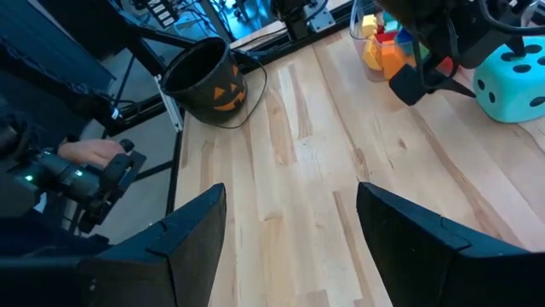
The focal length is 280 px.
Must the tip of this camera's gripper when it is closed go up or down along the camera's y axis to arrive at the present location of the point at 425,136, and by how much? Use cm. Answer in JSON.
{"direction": "up", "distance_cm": 4.2}

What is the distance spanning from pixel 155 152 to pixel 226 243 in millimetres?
1757

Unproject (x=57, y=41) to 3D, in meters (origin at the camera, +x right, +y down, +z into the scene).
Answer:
(-2.339, -1.198, 2.997)

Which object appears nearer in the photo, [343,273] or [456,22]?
[456,22]

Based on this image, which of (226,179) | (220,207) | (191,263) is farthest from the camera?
(226,179)

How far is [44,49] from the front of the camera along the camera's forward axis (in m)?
2.85

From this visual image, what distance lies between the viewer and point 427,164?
405mm

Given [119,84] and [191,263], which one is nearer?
[191,263]

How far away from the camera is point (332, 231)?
408 millimetres

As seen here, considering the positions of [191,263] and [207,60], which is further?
[207,60]

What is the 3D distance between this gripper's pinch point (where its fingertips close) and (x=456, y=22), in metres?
0.31

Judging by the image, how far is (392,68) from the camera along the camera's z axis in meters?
0.50

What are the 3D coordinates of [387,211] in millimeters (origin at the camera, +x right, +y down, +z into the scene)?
(35, 18, 83)

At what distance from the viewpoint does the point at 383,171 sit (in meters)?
0.43

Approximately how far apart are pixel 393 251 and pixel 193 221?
58mm

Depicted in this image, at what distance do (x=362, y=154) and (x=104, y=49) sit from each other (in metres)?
4.17

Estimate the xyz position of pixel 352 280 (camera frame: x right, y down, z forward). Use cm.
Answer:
(10.7, 16.9, 36.1)

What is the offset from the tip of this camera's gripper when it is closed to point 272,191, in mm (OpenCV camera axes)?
(-8, 53, 383)

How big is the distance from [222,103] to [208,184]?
0.571 ft

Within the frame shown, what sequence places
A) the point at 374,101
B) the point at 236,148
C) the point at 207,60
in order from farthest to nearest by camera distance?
1. the point at 207,60
2. the point at 236,148
3. the point at 374,101

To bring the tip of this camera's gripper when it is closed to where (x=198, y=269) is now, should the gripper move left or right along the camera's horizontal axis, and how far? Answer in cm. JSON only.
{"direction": "left", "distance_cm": 3.0}

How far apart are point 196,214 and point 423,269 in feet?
0.20

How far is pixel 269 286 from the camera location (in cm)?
40.0

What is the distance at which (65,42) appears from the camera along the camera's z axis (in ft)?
10.13

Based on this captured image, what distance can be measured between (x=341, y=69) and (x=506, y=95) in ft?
1.00

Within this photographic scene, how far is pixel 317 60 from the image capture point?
2.127ft

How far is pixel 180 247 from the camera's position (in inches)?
2.51
